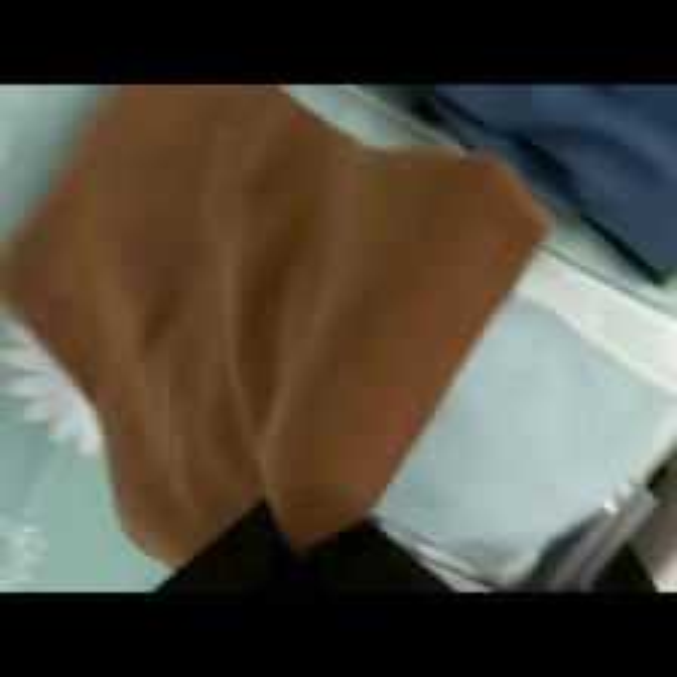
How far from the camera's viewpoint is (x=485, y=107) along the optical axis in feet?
1.21

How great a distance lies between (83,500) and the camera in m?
0.48

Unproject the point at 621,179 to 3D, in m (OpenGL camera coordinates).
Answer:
(0.171, 0.103, -0.364)

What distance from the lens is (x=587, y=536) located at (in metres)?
0.46

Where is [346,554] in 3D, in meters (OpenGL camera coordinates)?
(0.011, -0.039, -0.152)

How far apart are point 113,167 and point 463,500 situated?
30.0cm

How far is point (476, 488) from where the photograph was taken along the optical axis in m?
0.45

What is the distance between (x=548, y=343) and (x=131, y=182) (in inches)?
10.46

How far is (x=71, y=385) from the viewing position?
461mm

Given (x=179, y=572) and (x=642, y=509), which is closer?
(x=179, y=572)

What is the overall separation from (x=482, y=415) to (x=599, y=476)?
0.286 feet

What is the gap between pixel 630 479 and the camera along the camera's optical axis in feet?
1.47

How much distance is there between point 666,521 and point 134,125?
41.1 cm

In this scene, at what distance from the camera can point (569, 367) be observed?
43.0 centimetres

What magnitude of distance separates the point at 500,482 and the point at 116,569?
0.886ft

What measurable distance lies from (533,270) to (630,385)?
96mm

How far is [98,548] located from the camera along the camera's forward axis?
1.594ft

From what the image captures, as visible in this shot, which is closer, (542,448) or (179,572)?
(179,572)

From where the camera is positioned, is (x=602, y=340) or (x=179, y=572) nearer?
(x=179, y=572)

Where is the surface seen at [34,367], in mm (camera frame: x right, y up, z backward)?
(-173, 6, -463)

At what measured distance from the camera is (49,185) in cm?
42.0
